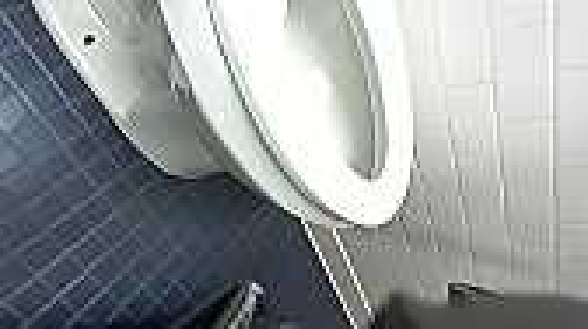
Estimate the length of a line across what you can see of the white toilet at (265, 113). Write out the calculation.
Real size ≈ 51.8 cm
Edges: (110, 113), (407, 113)
Apparent size = 407 - 110 = 297 px
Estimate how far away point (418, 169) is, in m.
0.674
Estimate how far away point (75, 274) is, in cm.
54.2
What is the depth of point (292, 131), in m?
0.321
